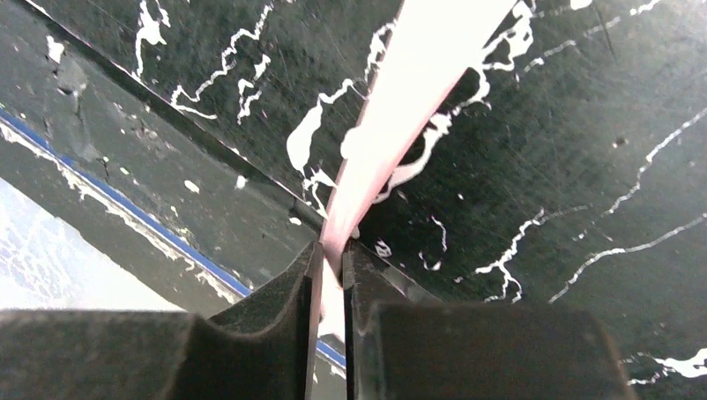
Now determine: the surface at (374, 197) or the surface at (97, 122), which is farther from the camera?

the surface at (97, 122)

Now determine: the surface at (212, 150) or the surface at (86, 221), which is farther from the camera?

the surface at (86, 221)

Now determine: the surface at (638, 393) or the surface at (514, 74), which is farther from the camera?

the surface at (514, 74)

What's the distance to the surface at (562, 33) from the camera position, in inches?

3.4 in

